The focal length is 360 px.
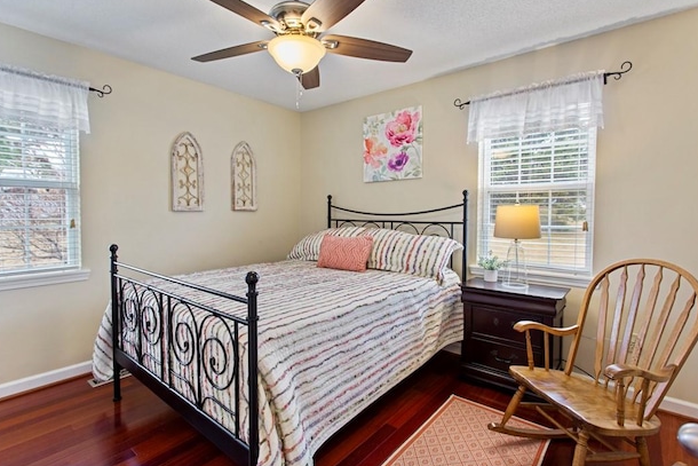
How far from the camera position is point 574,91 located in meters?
2.48

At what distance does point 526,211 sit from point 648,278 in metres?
0.87

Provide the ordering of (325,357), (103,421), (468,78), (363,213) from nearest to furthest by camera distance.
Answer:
(325,357) → (103,421) → (468,78) → (363,213)

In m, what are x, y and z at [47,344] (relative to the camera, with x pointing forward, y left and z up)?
(2.59, 2.15, -0.79)

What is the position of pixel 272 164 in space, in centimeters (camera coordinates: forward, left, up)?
(408, 86, 78)

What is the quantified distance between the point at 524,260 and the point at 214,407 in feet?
7.80

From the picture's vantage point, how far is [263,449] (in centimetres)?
142

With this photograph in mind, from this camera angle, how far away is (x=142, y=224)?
3041 millimetres

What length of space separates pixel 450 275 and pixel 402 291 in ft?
2.33

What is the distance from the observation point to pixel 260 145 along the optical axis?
12.9 feet

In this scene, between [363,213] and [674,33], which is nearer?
[674,33]

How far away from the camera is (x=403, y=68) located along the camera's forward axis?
9.92 feet

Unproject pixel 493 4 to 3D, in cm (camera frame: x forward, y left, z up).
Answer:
(210, -85, 134)

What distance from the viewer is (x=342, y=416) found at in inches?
72.8

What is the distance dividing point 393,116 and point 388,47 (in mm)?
1570

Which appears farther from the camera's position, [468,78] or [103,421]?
[468,78]

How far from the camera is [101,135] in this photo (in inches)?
110

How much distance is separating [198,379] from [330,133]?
303 centimetres

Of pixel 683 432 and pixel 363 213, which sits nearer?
pixel 683 432

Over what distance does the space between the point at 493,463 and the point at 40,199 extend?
3281 millimetres

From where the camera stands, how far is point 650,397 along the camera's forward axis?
159cm

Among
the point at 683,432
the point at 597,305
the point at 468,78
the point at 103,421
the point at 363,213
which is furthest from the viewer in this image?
the point at 363,213

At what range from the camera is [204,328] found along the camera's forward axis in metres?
1.73
